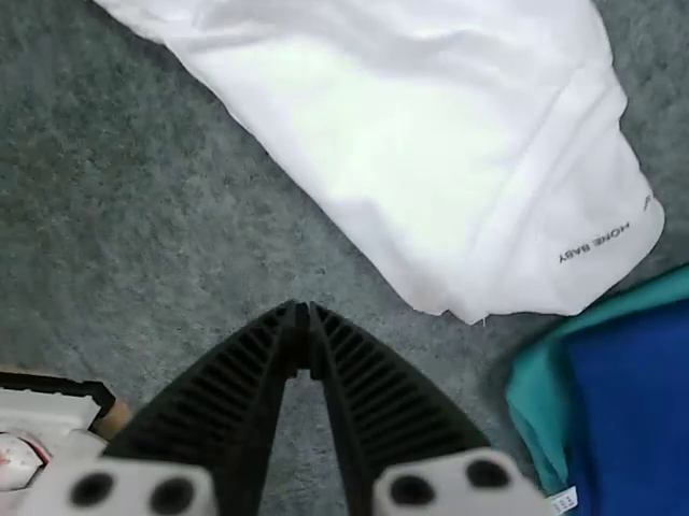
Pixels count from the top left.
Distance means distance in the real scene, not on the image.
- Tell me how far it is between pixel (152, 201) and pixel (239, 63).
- 7.2 cm
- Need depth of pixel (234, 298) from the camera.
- 22.6 cm
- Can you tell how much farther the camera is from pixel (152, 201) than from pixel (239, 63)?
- 3.5 cm
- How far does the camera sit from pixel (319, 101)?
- 17.7 cm
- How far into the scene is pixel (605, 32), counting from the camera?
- 16.2 cm
